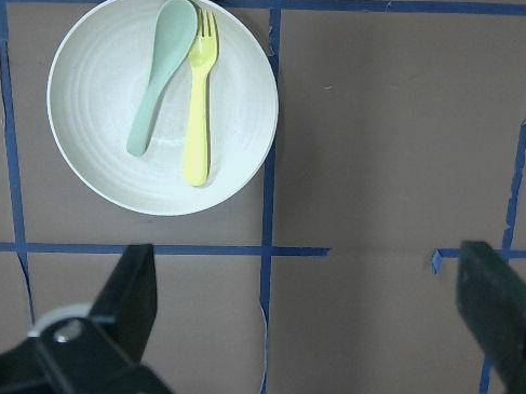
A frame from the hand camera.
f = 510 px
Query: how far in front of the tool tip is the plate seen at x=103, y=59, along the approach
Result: 11.9 inches.
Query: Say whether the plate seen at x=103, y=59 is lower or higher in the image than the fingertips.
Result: Higher.
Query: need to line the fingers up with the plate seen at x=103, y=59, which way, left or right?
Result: Left.
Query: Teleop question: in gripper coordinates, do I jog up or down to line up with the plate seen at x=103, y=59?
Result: Up.
